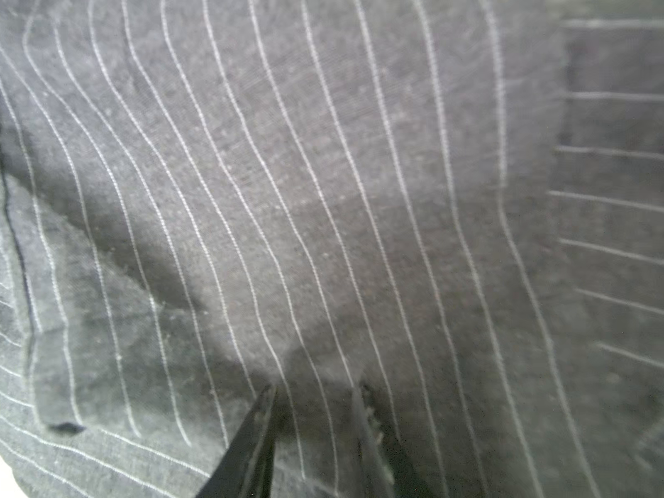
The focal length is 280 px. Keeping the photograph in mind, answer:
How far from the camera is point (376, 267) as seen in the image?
0.085 meters

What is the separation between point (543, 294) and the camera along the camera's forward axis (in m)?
0.076

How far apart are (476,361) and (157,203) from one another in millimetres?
112

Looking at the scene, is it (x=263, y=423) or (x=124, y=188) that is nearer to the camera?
(x=263, y=423)

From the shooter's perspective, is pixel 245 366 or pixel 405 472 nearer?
pixel 405 472

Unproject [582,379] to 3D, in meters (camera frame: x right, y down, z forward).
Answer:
(0.063, 0.031, 0.074)

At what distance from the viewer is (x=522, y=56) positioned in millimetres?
66

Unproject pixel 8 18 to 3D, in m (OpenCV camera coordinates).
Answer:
(-0.120, -0.080, 0.095)

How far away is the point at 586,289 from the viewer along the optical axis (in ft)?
0.240

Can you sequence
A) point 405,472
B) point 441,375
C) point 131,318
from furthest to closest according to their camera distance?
1. point 131,318
2. point 441,375
3. point 405,472

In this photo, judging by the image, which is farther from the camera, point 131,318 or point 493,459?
point 131,318

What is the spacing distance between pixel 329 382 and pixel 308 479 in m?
0.032

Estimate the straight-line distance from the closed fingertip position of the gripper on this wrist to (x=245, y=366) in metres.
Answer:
0.027

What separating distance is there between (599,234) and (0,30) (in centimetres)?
20.4

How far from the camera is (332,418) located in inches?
3.61

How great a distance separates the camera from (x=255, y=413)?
0.078m

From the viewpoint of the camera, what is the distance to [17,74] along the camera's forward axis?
99mm

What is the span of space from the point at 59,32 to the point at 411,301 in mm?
146

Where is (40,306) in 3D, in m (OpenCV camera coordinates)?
(-0.118, 0.022, 0.106)

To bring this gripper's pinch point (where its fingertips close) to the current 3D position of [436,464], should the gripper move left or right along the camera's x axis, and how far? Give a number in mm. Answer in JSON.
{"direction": "right", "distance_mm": 37}

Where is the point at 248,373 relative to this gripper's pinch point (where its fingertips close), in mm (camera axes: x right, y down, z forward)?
(-23, -8, 4)

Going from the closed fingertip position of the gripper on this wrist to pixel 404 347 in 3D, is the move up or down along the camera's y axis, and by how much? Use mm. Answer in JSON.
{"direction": "up", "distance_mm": 22}

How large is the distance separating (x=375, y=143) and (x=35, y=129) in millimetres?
132

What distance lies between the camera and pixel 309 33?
73 millimetres

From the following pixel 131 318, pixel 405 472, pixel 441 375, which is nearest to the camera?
pixel 405 472

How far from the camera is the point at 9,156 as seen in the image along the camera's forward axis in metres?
0.107
